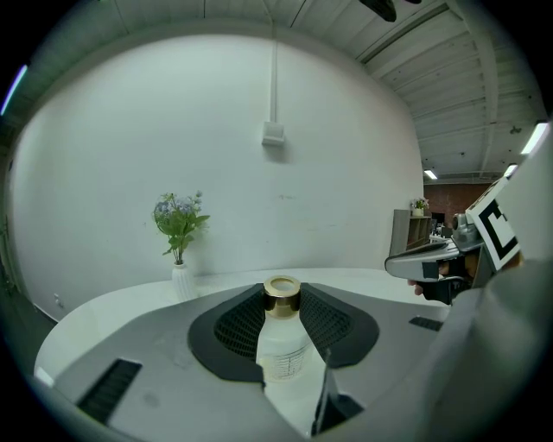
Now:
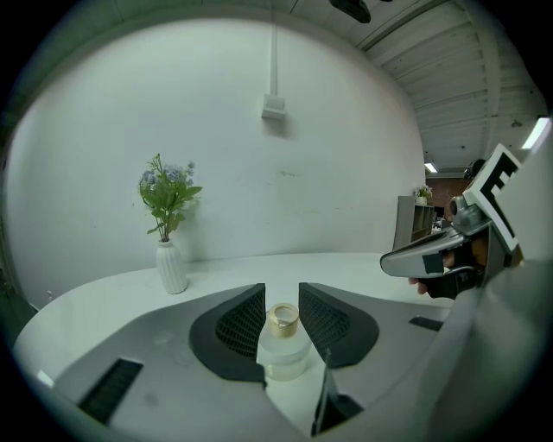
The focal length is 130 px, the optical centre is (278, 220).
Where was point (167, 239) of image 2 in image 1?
[181, 261]
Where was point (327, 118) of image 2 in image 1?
[325, 139]
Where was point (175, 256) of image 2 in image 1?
[188, 275]
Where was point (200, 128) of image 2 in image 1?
[206, 154]
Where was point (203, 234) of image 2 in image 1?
[210, 252]
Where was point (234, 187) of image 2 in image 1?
[238, 210]
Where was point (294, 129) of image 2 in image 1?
[293, 154]
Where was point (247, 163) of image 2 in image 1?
[249, 188]
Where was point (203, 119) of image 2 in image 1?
[208, 146]
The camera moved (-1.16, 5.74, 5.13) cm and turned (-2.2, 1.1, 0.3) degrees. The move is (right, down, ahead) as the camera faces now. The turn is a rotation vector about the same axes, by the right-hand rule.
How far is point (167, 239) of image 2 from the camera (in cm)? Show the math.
Same point in image 1: (181, 261)
Lens distortion: too large to triangulate
Estimated depth ≈ 24.5 cm
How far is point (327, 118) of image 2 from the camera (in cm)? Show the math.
Same point in image 1: (325, 139)
Lens distortion: too large to triangulate
Estimated depth ≈ 49.8 cm
